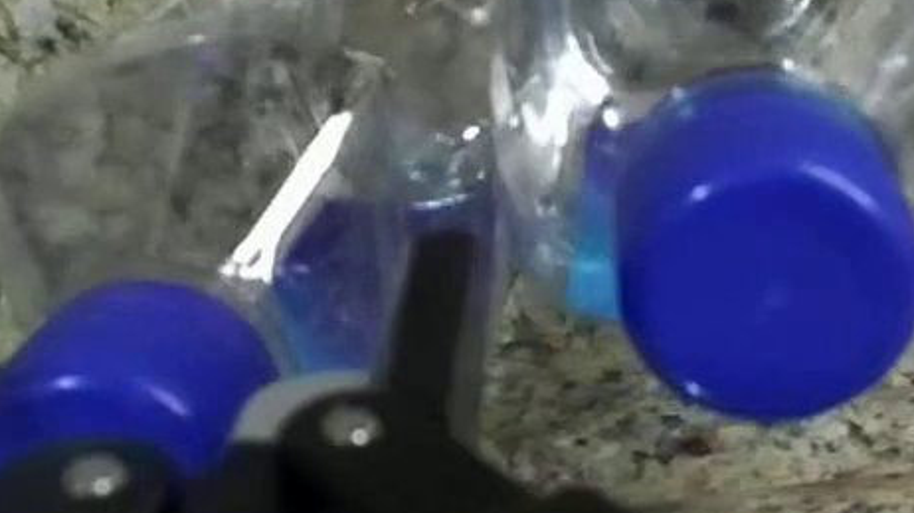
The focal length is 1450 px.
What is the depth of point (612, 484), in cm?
27.4
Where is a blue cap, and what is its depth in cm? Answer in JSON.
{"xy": [768, 242], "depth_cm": 13.6}
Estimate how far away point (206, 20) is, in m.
0.197
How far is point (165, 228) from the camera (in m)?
0.178
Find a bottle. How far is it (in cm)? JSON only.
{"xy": [742, 54], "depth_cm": 17.1}
